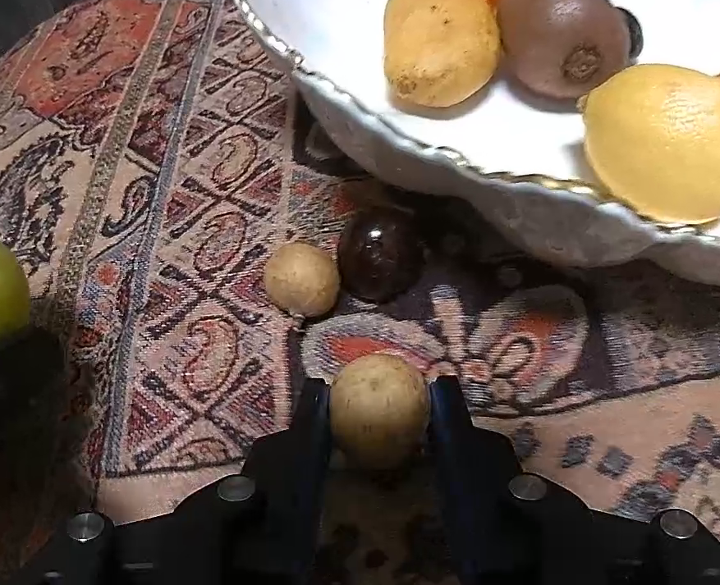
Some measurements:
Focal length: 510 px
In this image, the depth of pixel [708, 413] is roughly 12.9 cm.
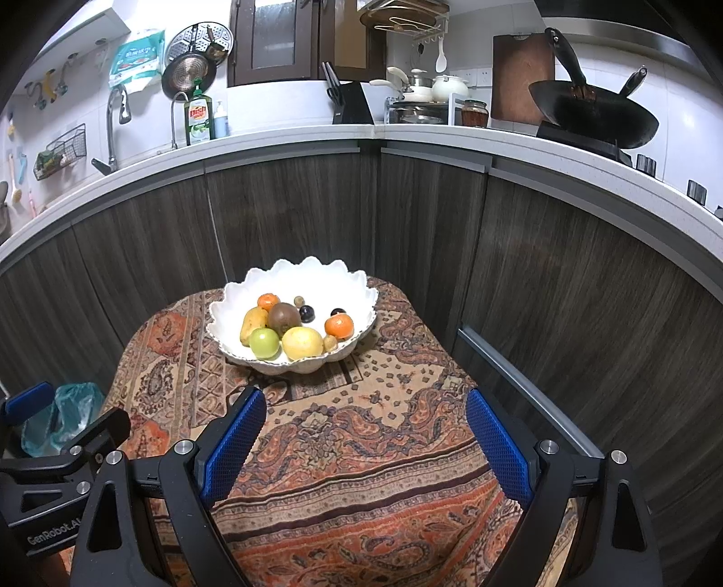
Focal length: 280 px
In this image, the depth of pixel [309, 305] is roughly 48.7 cm.
